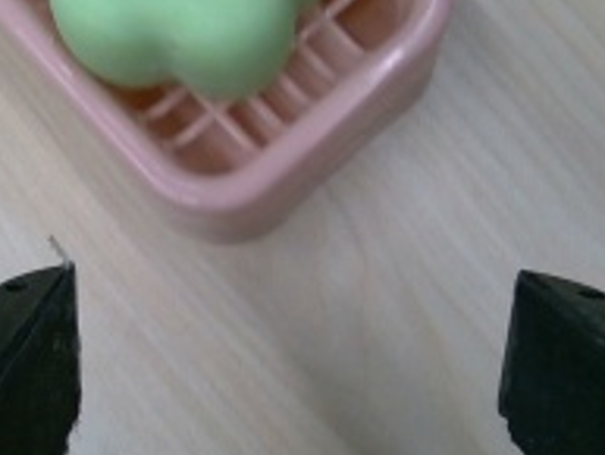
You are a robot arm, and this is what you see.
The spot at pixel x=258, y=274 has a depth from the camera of 17.7 centimeters.
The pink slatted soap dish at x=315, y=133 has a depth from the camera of 15.0 centimeters.
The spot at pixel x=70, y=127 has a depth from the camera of 18.3 centimeters.
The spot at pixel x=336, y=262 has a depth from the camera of 17.7 centimeters.
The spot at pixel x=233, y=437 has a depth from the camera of 17.0 centimeters.
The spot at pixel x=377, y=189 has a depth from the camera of 18.1 centimeters.
